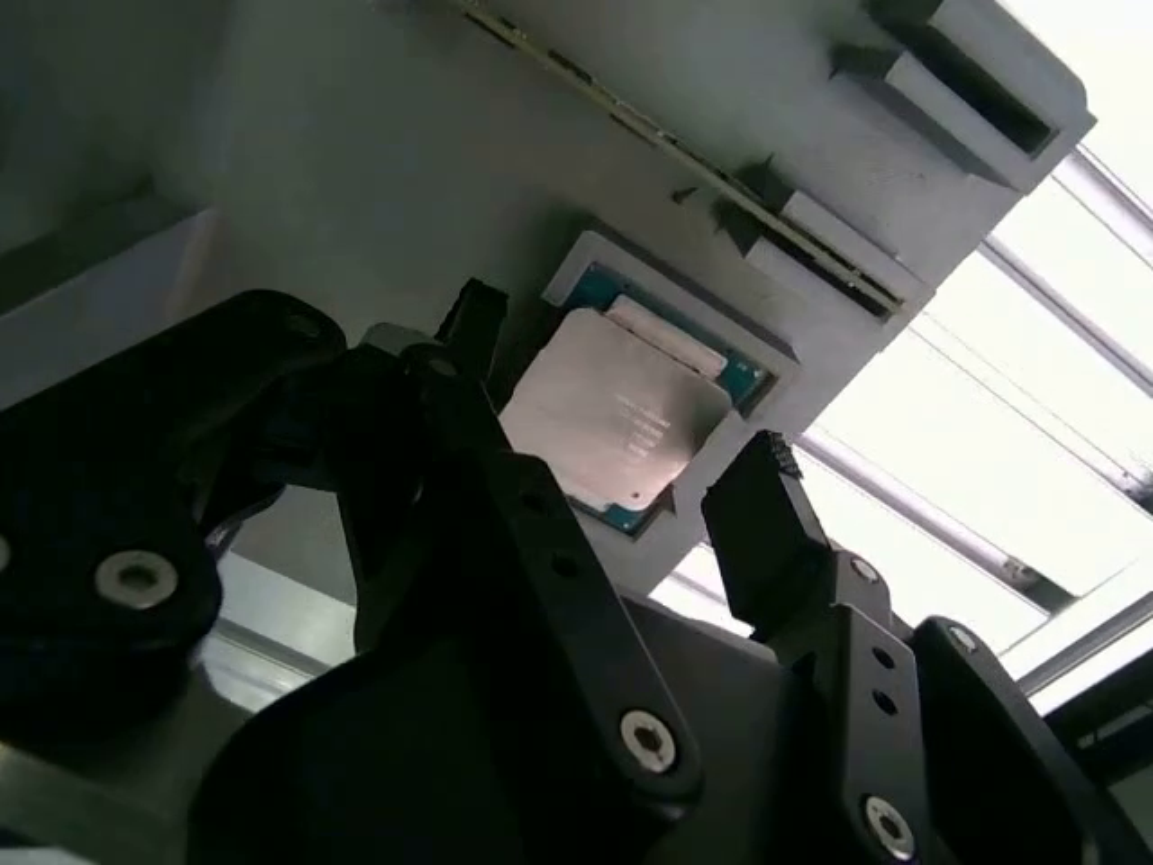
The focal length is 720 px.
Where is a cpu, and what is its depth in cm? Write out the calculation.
Location: (624, 422)
Edge pixels: (533, 359), (684, 471)
Size in the image = √((684 - 533)² + (471 - 359)²) = 188 px
True size ≈ 4.4 cm
Depth = focal length × true size / size in the image = 720 × 4.4 / 188 = 16.9 cm
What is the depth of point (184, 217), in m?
0.147
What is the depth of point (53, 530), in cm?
6.1
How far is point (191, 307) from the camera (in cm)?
16.4
